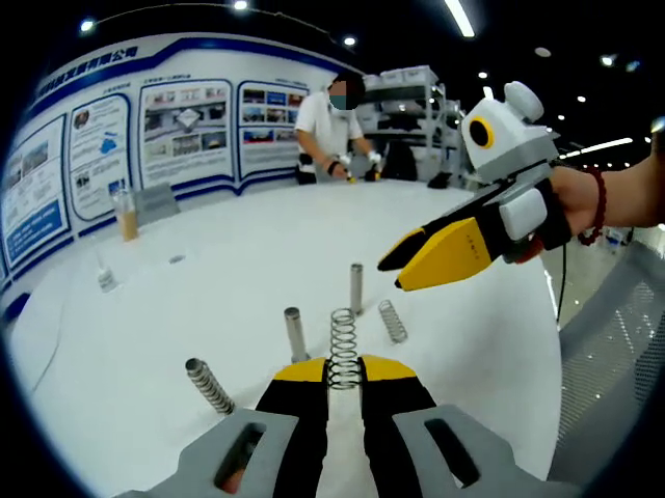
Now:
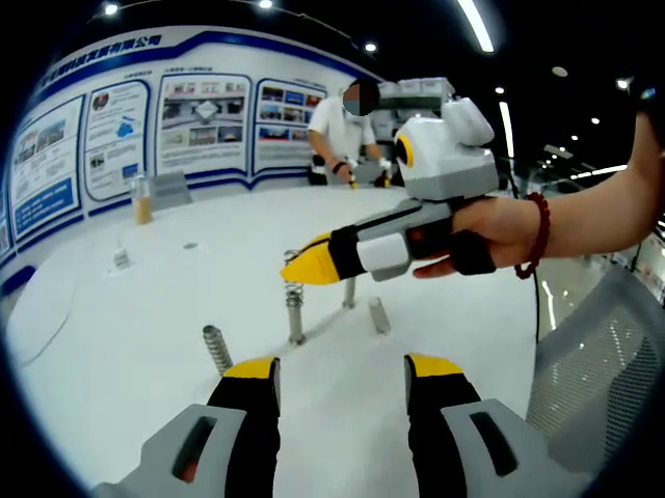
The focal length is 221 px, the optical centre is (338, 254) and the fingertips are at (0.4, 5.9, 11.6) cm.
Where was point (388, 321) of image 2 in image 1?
[403, 327]
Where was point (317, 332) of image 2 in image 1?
[323, 347]
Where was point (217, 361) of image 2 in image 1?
[209, 398]
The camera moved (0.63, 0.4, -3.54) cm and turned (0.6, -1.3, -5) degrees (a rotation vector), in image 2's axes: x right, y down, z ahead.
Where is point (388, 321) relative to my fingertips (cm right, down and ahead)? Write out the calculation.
Match in image 1: (403, 327)
Lens distortion: too large to triangulate
Depth by eye ≈ 24.0 cm
Right of the camera ≈ 5.8 cm
Down from the camera ≈ 7.7 cm
Offset = (right, down, depth) − fingertips = (5.8, 7.7, 24.0) − (0.4, 5.9, 11.6) = (5.4, 1.8, 12.4) cm
If I closed now, would that point be between the fingertips? no
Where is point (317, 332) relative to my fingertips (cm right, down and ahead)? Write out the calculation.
Match in image 1: (323, 347)
Lens distortion: too large to triangulate
Depth by eye ≈ 22.8 cm
Right of the camera ≈ -2.2 cm
Down from the camera ≈ 8.5 cm
Offset = (right, down, depth) − fingertips = (-2.2, 8.5, 22.8) − (0.4, 5.9, 11.6) = (-2.6, 2.6, 11.2) cm
If I closed now, would that point be between the fingertips? no
